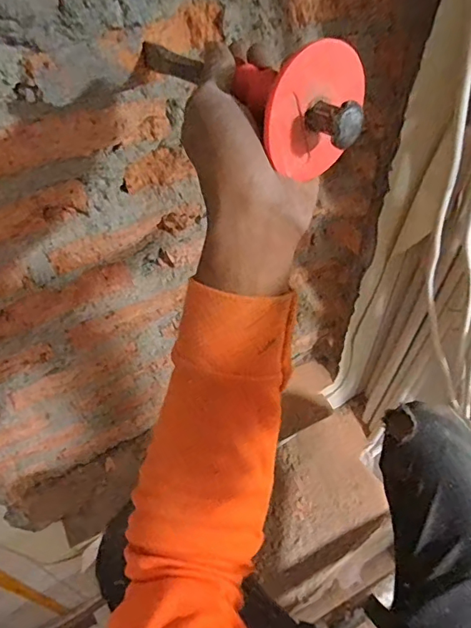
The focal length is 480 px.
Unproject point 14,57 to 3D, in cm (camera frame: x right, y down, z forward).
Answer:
(-16.5, -19.1, 36.0)

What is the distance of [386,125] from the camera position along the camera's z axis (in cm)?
58.8

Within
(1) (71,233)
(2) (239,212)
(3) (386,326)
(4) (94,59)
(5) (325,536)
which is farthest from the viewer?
(5) (325,536)

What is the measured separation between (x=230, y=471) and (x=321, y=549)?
81.4cm

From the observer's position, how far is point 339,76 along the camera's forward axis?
0.281 metres

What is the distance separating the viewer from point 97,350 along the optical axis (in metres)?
0.687

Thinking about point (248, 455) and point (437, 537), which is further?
point (437, 537)

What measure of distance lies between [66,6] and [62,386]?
50.6 centimetres

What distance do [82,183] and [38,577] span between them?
846 mm

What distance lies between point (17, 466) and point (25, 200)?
1.594 feet

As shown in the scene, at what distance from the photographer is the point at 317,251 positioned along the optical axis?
78.9 cm

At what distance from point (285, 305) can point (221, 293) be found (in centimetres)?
4.5

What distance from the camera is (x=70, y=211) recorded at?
52.9cm

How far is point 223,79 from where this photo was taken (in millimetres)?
294

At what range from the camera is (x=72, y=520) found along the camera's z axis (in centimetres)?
86.0

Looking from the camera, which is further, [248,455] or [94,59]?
[94,59]

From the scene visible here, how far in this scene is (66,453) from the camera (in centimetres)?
83.2

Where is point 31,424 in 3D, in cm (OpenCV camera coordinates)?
(-30.8, 16.8, 73.1)

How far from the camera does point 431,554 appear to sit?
0.578 m

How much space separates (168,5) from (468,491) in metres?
0.610

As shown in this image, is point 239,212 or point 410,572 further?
point 410,572

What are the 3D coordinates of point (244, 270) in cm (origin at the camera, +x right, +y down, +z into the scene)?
(0.5, -2.5, 28.4)

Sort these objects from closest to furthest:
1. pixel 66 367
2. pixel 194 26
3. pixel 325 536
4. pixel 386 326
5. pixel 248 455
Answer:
pixel 248 455, pixel 194 26, pixel 66 367, pixel 386 326, pixel 325 536
